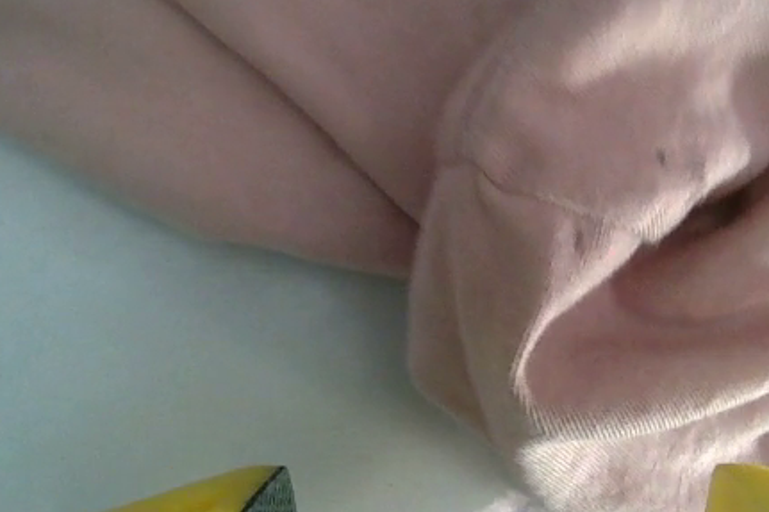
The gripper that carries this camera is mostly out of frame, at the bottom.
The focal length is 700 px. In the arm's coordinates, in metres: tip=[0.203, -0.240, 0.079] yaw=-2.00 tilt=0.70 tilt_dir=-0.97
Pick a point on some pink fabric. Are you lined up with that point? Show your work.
Pink fabric: pixel (694, 111)
Going straight down, the gripper lands at: (384, 441)
Gap right in the picture ≈ 0.030 m
Gap up in the picture ≈ 0.055 m
Picture right, in the arm's axes = (cos(yaw), sin(yaw)) = (cos(-2.00), sin(-2.00)) = (-0.416, -0.909)
Picture up, in the arm's axes = (-sin(yaw), cos(yaw)) = (0.909, -0.416)
Move = gap right × picture right + gap up × picture up = 0.030 × (-0.416, -0.909) + 0.055 × (0.909, -0.416) = (0.038, -0.050) m
Target = tip + move = (0.203, -0.240) + (0.038, -0.050) = (0.241, -0.290) m
Length of the move = √(0.038² + (-0.050)²) = 0.063 m
Lined up (within 0.02 m)? 0.063 ≥ 0.02, so no
